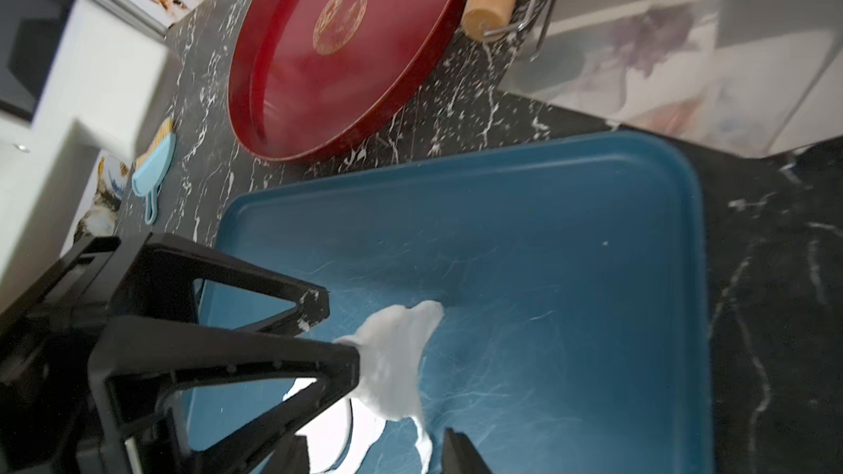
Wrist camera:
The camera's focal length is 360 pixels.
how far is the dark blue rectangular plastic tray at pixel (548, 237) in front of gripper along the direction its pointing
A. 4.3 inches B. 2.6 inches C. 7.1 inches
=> A
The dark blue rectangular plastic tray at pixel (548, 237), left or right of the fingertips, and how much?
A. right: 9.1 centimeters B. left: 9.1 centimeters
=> A
